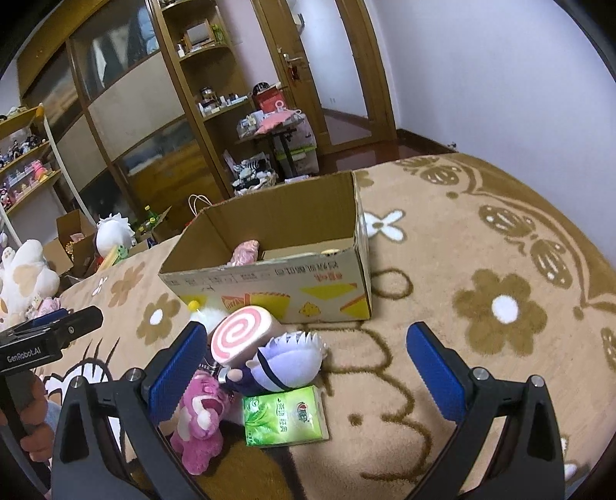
Which is nearer to the camera, would you say: point (426, 109) or the green tea carton at pixel (285, 417)? The green tea carton at pixel (285, 417).
Depth estimate for point (413, 338), please. 0.100 metres.
How much distance separates the camera from point (227, 292)? 0.251 metres.
How much farther than point (441, 404) is point (361, 259) from the camera? 0.127 metres.
Which is further off, point (249, 182) or point (432, 308)? Point (249, 182).
